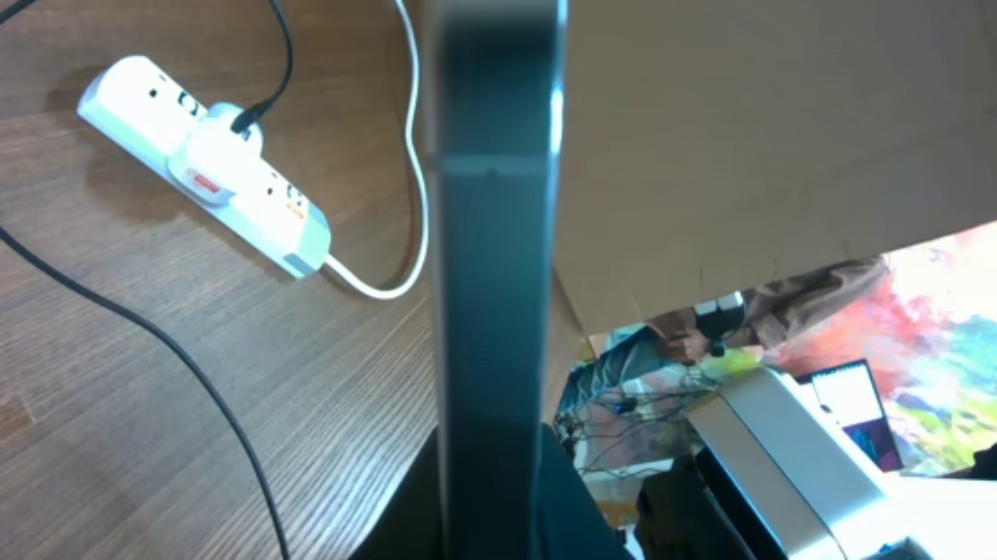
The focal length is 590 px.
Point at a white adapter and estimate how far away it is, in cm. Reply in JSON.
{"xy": [176, 134], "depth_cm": 40.6}
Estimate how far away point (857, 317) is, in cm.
221.1
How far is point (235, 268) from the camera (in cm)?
45.0
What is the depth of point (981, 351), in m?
2.144
